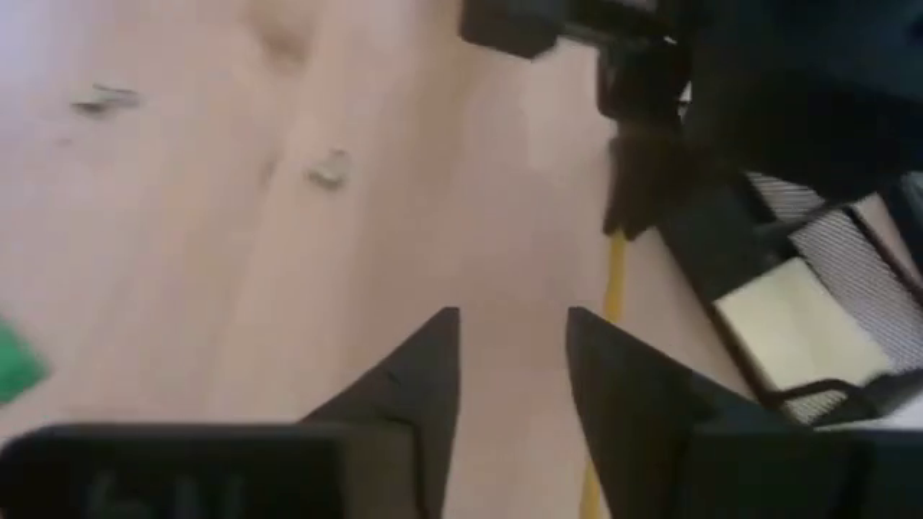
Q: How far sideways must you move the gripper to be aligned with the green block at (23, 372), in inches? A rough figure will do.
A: 7 inches left.
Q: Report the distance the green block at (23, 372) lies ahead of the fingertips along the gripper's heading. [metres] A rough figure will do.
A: 0.04 metres.
